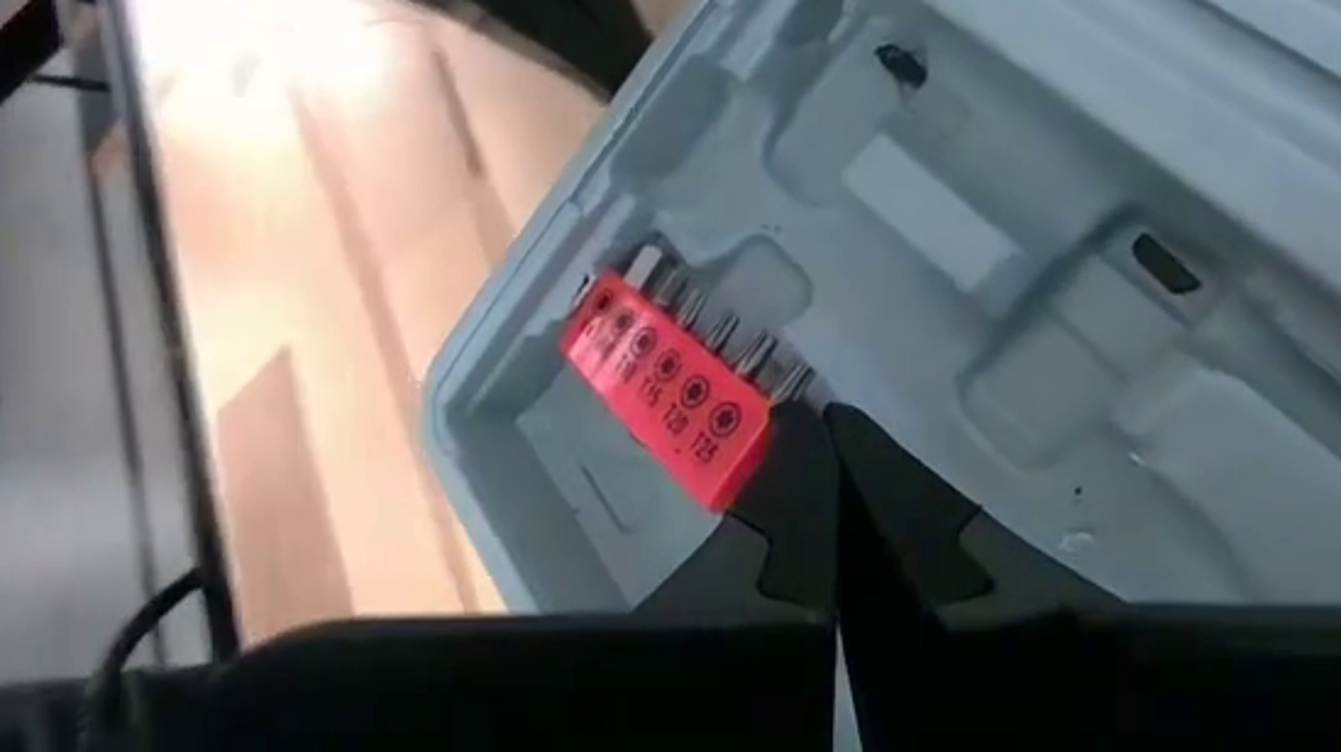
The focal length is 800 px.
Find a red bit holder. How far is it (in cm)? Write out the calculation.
Pixel: (692, 408)
Endpoints: (630, 432), (704, 344)
Span in pixels = sqrt((704 - 630)**2 + (432 - 344)**2) = 115 px
Real span ~ 1.8 cm
Distance = focal length * real span / span in pixels = 800 * 1.8 / 115 = 12.5 cm
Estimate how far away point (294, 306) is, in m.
0.22
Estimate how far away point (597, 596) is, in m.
0.14
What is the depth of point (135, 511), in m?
0.26
